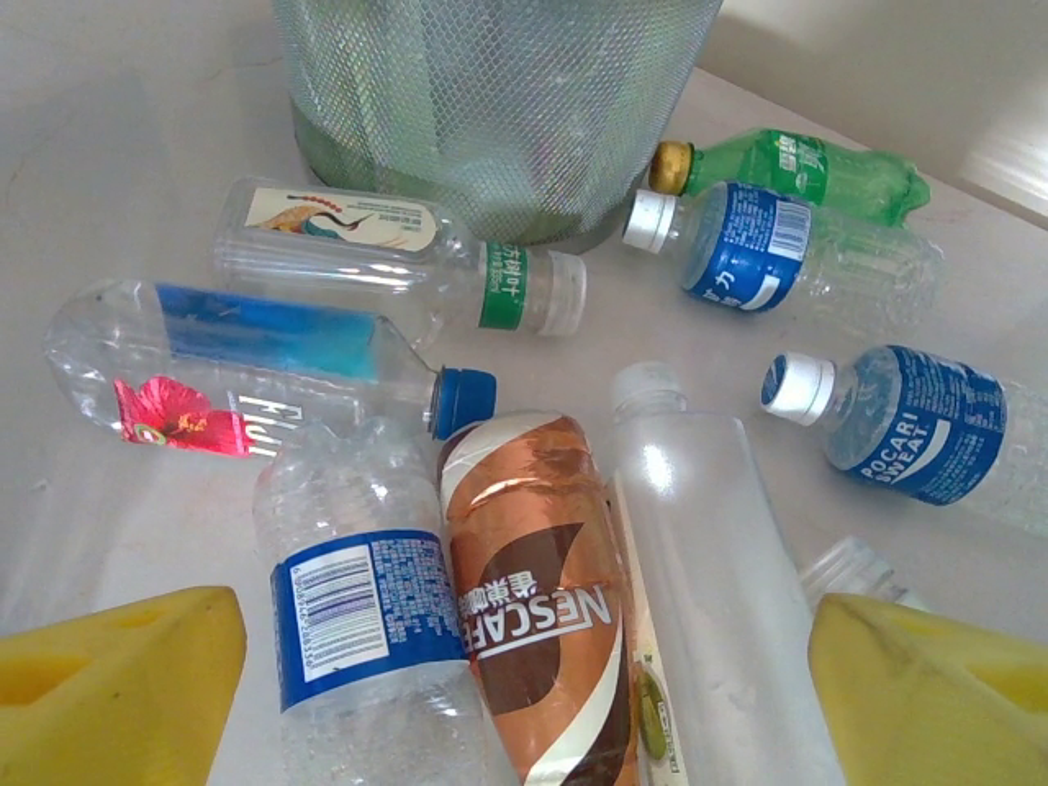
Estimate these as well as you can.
Would a person carrying the brown Nescafe bottle at pixel (541, 577) over to the blue-labelled bottle at pixel (747, 246) have to move it toward the right or the left side of the photo?

right

Taking the blue-labelled bottle at pixel (747, 246) as the reference, is the brown Nescafe bottle at pixel (541, 577) closer or farther from the camera's point of view?

closer

Within the camera frame, is the brown Nescafe bottle at pixel (541, 577) situated up or down from the blue-labelled bottle at pixel (747, 246)?

down

